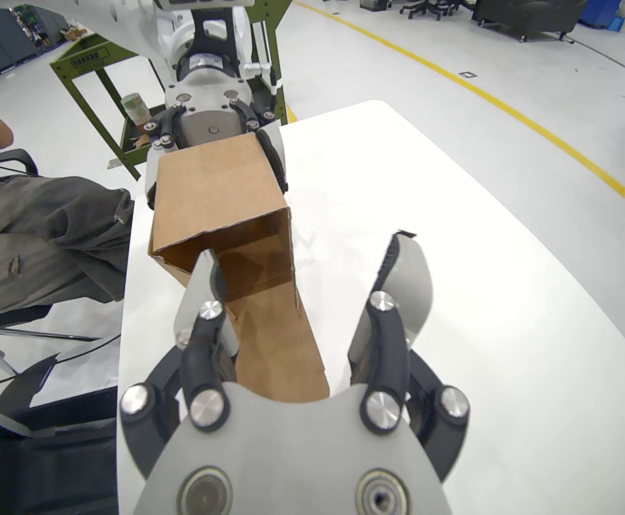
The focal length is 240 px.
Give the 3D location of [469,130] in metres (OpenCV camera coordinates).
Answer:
(1.085, -0.755, 1.387)

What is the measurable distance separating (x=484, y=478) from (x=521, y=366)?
0.12 meters

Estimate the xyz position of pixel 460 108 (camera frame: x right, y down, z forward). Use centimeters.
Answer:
(113.1, -99.2, 152.7)

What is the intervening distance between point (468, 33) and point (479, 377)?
3.74 m

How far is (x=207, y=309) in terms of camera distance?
0.09 meters

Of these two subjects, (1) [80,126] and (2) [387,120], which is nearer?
(2) [387,120]

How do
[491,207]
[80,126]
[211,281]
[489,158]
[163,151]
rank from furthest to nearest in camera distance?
[80,126] > [489,158] > [491,207] > [163,151] > [211,281]

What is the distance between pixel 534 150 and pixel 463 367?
1723 millimetres

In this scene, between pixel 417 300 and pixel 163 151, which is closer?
pixel 417 300

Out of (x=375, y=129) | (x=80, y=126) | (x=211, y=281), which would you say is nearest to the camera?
(x=211, y=281)

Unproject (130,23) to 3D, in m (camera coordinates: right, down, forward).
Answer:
(-0.182, -0.246, 0.228)

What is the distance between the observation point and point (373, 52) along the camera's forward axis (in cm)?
216.2

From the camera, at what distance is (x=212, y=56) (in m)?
0.21

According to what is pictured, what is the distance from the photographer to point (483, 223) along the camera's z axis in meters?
0.33

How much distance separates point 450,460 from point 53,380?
0.83 m

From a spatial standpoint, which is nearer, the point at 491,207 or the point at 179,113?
the point at 179,113

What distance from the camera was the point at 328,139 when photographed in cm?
48.2

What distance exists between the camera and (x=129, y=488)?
8.86 inches

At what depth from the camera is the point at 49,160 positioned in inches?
70.89

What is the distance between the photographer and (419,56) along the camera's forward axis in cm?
203.8

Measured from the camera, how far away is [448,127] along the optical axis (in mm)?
1430

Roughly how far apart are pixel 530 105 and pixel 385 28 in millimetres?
2011

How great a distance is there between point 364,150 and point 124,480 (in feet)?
1.94
